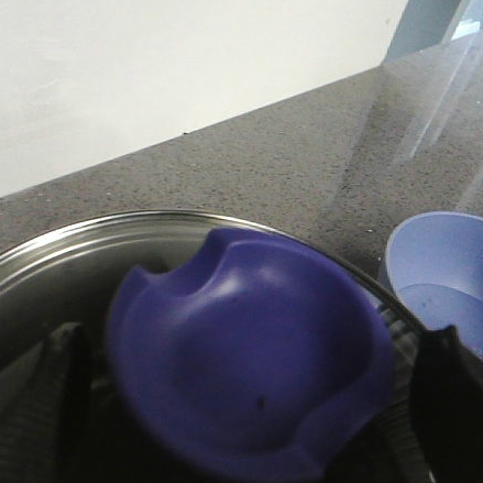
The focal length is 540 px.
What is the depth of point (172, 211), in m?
0.204
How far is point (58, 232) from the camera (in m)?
0.187
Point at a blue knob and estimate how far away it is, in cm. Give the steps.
Position in the image: (251, 354)
Edge pixels: (162, 274), (345, 442)
Span in pixels = √((345 − 162)² + (442 − 274)²) = 248 px
Physical span ≈ 5.4 cm
Distance = focal length × physical span / span in pixels = 540 × 5.4 / 248 = 11.8 cm
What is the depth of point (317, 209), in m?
0.461
